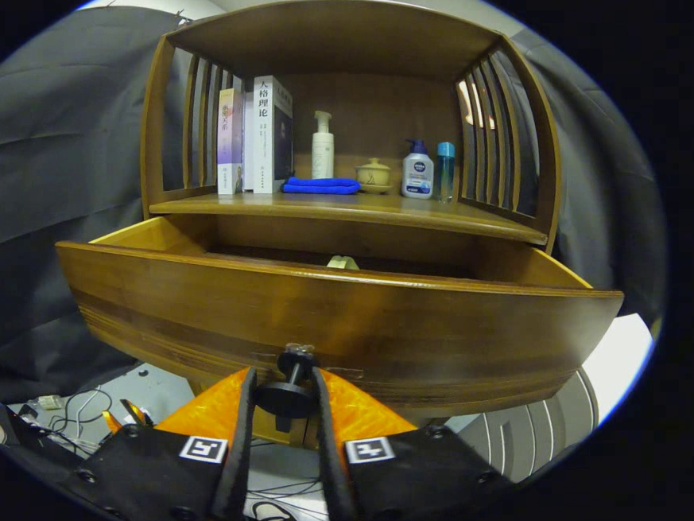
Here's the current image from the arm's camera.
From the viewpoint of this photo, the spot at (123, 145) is 569 millimeters away.
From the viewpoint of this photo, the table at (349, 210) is 269 millimeters away.
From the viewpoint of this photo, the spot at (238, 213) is 277 millimeters away.
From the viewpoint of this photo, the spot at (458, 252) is 456 millimeters away.
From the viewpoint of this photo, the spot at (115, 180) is 579 millimeters away.
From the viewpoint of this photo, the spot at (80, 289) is 153 millimeters away.
